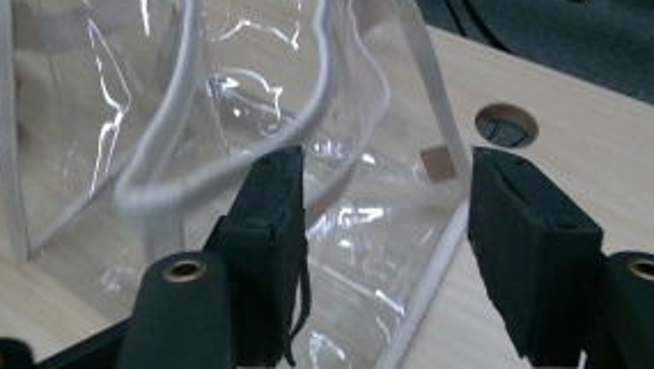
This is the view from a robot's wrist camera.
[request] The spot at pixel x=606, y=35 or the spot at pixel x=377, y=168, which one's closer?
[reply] The spot at pixel x=377, y=168
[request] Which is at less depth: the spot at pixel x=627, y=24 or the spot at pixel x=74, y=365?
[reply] The spot at pixel x=74, y=365
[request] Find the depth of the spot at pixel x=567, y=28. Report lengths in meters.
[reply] Roughly 1.44 m
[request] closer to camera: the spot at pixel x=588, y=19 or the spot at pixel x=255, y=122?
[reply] The spot at pixel x=255, y=122
